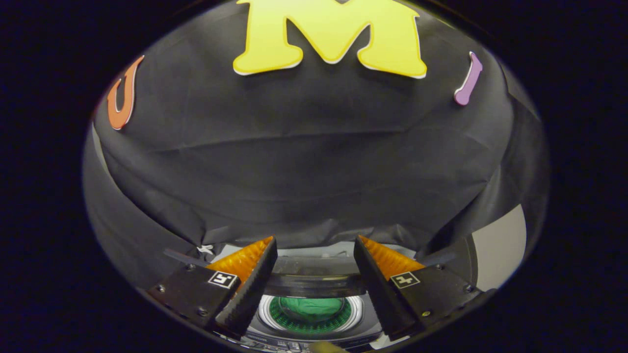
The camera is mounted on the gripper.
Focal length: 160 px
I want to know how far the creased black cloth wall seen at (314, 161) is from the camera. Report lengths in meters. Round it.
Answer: 0.41 meters
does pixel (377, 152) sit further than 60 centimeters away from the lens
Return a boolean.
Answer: False
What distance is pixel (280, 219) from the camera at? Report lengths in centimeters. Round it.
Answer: 69 centimeters
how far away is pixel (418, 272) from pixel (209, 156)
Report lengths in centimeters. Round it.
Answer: 47 centimeters
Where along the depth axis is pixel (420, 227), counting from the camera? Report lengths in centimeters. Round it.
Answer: 80 centimeters
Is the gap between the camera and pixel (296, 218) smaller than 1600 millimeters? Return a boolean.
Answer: True
